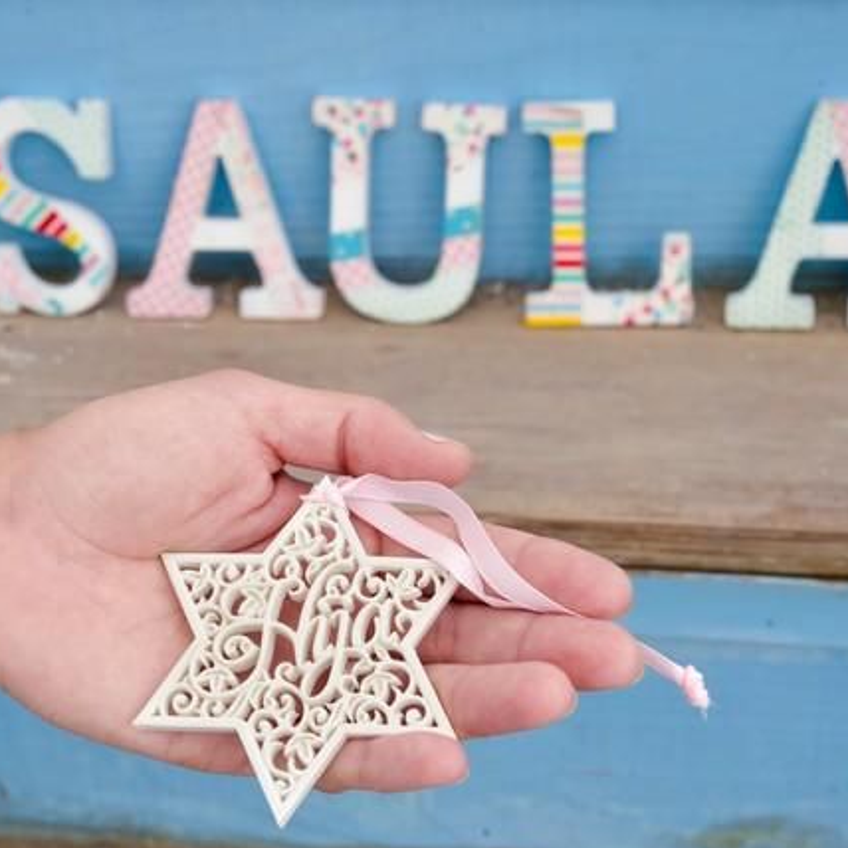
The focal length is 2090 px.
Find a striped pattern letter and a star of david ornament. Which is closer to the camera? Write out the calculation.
Striped pattern letter: pixel (573, 236), depth ≈ 81.0 cm
Star of david ornament: pixel (302, 648), depth ≈ 59.8 cm
Compare the depths: 59.8 < 81.0
Closer to the camera: star of david ornament
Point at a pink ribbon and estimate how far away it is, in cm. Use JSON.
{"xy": [468, 553], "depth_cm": 59.2}
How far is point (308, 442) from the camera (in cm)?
60.8
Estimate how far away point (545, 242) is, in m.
0.831
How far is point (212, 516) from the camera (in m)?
0.617
